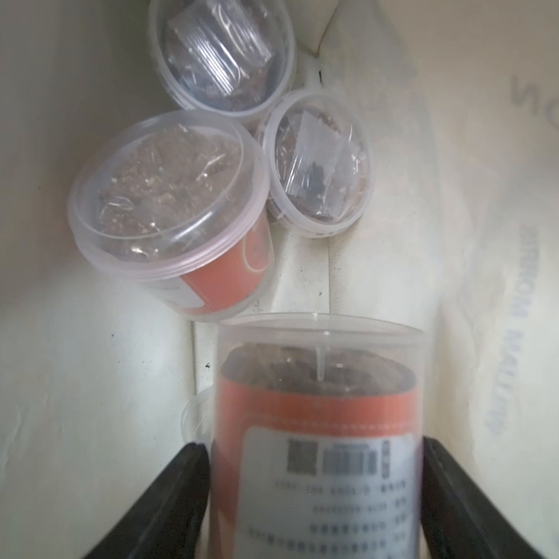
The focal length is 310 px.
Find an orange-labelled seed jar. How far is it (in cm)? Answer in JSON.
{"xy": [316, 412], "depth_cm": 6.7}
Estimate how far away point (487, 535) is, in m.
0.061
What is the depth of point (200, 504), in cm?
8.8
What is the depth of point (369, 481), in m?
0.067
